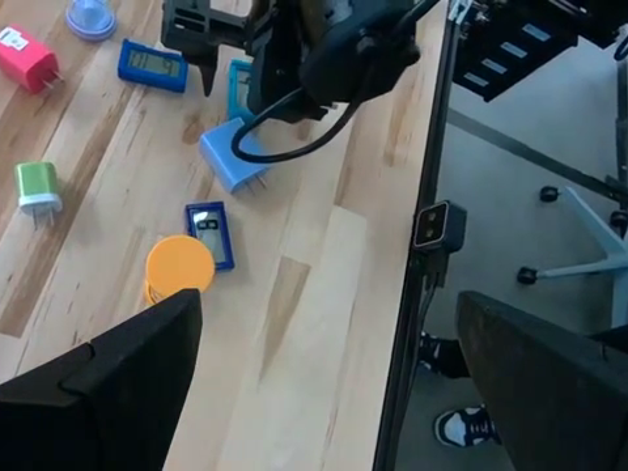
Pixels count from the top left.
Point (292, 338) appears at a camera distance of 0.4 meters.
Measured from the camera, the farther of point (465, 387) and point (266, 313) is point (465, 387).
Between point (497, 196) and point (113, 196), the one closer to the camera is point (113, 196).
